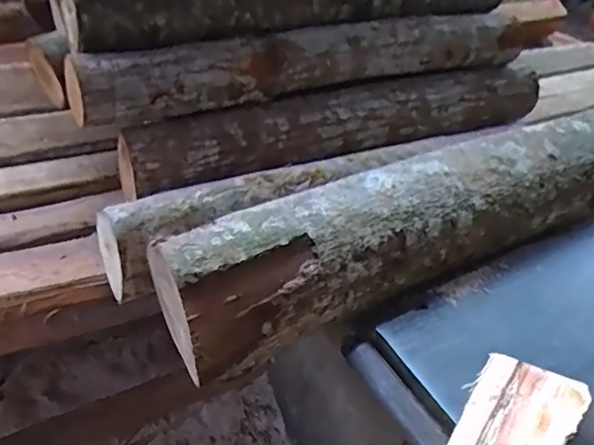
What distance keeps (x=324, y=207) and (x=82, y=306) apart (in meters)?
0.495

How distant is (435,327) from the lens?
0.877 m

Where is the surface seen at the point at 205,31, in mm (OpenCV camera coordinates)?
(-183, -380, 1067)

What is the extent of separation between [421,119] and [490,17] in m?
0.348

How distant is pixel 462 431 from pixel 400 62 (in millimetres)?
858

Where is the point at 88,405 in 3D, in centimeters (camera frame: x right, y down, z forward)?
(-46.9, 41.1, 114.3)

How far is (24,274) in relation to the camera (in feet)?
3.169

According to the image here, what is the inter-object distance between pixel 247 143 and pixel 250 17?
24.9cm

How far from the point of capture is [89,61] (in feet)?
3.114

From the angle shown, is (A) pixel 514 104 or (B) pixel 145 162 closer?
(B) pixel 145 162

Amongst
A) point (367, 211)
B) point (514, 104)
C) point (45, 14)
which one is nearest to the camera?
point (367, 211)

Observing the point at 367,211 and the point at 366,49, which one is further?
the point at 366,49

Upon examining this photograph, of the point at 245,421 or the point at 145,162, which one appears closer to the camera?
the point at 145,162

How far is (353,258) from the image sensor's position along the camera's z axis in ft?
2.760

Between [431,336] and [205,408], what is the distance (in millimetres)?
767

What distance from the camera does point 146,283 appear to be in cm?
91.5

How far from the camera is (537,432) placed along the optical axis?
696 millimetres

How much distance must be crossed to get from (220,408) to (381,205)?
81.7cm

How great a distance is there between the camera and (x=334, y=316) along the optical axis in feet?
2.802

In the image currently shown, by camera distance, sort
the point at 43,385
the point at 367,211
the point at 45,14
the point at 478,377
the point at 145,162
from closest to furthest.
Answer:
the point at 478,377 < the point at 367,211 < the point at 145,162 < the point at 43,385 < the point at 45,14

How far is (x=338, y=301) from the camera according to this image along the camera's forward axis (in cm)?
84.2

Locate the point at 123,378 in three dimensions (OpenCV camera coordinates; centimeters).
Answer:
(-40.5, 36.5, 119.5)

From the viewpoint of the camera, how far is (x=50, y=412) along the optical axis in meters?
1.114
